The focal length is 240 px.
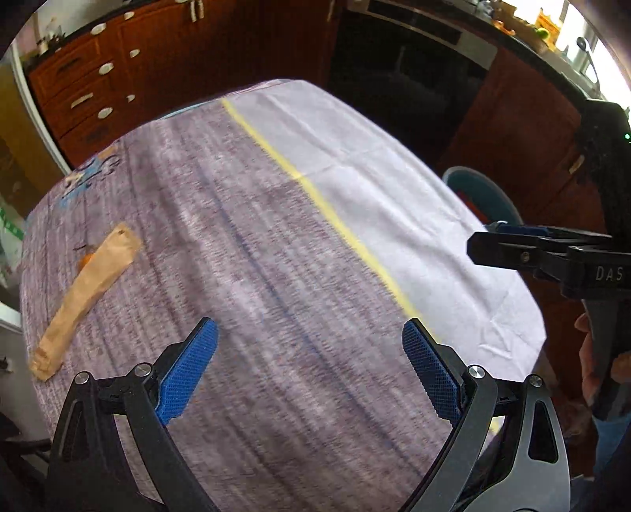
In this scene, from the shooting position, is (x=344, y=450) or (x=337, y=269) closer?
(x=344, y=450)

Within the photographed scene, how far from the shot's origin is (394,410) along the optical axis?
15.5 centimetres

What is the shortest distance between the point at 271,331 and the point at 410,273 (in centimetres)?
13.4

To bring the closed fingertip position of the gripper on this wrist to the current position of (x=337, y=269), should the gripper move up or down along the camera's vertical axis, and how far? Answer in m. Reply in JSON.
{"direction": "up", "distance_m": 0.024}

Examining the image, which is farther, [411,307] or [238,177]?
[238,177]

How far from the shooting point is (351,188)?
0.825 ft

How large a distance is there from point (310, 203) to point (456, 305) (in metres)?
0.178

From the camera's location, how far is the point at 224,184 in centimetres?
23.5

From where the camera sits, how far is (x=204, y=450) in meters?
0.126

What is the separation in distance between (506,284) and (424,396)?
174 millimetres

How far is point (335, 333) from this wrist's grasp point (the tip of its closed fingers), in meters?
0.060

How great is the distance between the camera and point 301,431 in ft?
0.469

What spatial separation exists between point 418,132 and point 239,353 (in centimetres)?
103.0

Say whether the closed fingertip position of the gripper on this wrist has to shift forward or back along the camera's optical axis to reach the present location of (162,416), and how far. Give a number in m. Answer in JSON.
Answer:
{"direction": "back", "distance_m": 0.078}

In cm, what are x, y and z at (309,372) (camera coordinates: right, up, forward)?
(0.0, -8.6, 16.5)

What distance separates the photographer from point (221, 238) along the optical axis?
0.208m

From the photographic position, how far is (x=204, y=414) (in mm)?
140

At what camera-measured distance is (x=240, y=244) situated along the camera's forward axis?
0.680 ft

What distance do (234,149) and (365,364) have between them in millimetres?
269

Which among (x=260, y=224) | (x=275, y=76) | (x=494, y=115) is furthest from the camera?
(x=275, y=76)

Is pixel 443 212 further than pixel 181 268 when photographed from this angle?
Yes

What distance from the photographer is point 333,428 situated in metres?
0.146

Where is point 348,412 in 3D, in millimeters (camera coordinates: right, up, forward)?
(30, -117, 153)

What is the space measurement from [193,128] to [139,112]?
104.8 centimetres

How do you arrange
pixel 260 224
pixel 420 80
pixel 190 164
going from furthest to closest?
pixel 420 80, pixel 190 164, pixel 260 224

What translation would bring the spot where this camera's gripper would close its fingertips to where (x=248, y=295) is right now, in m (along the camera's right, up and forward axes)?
(-0.048, 0.004, 0.057)

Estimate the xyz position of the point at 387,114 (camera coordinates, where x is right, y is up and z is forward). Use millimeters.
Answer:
(330, 599, 859)
